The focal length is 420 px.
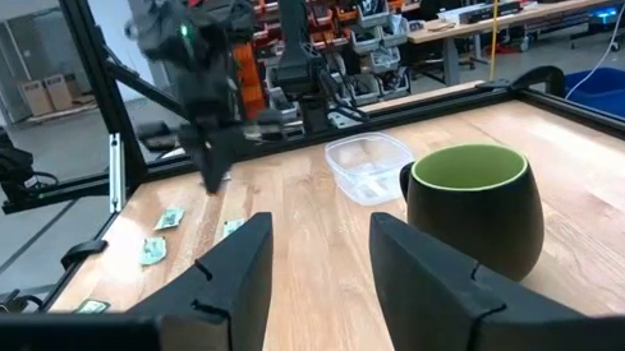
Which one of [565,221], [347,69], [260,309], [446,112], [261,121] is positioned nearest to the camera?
[260,309]

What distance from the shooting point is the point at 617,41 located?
3.741m

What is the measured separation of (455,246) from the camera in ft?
1.028

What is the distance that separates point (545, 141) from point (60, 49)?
5.601 metres

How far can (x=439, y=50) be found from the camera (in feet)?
9.832

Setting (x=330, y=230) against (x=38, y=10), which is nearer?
(x=330, y=230)

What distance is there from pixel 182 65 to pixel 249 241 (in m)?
0.418

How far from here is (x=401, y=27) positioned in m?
2.369

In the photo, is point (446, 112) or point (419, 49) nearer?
point (446, 112)

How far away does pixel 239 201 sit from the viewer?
1.971 feet

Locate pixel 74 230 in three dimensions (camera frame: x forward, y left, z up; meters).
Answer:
(2.771, 1.673, -0.388)

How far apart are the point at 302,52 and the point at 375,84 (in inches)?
74.14

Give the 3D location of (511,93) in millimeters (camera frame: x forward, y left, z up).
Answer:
(773, -361, 150)

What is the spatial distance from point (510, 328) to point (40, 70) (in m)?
5.978

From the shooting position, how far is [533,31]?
14.633 ft

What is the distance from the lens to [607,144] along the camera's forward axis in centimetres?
54.2

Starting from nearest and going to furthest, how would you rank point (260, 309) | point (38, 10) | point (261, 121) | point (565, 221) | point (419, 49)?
point (260, 309) < point (565, 221) < point (261, 121) < point (419, 49) < point (38, 10)

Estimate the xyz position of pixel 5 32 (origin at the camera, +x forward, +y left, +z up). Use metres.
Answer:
(4.567, 3.703, 1.725)

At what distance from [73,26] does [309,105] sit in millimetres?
429

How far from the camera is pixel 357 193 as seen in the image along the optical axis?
1.769 ft

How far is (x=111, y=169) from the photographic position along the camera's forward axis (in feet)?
2.283

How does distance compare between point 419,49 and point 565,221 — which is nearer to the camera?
point 565,221

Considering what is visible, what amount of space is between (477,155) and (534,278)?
11.1 cm
